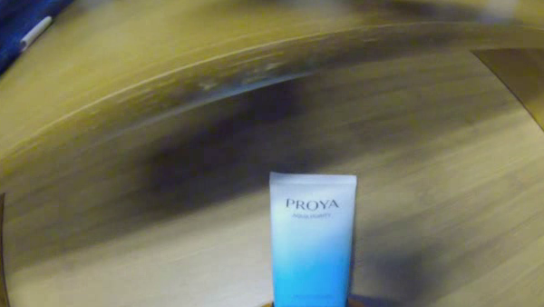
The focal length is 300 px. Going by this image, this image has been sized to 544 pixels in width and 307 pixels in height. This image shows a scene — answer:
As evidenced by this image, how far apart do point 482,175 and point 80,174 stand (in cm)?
29.7

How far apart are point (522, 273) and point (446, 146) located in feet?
0.37

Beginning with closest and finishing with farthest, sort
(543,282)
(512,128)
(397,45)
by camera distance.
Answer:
1. (397,45)
2. (543,282)
3. (512,128)

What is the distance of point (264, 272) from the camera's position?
14.7 centimetres

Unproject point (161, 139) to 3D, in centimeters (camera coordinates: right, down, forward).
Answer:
(-8.0, -1.4, 20.7)

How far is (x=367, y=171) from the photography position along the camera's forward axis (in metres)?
0.17

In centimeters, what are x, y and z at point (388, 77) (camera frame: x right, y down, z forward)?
(8.9, -7.2, 21.6)

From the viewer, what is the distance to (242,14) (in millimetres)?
86

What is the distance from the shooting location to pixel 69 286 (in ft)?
0.51

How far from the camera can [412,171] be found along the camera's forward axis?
169 millimetres

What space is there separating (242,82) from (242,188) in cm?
11.0

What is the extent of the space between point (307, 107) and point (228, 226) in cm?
10.6

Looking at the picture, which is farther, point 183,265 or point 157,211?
point 157,211

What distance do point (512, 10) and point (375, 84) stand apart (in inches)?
5.03

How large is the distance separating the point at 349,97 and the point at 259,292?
160mm

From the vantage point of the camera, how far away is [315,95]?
211mm

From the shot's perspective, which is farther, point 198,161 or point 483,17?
point 198,161

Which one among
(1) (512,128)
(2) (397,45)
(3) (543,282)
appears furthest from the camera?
(1) (512,128)

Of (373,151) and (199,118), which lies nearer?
(373,151)

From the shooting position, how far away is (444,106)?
0.20 meters

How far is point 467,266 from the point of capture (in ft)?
0.43

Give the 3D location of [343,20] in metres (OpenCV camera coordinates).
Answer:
(0.019, -0.046, 0.079)

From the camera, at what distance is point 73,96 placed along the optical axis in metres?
0.07
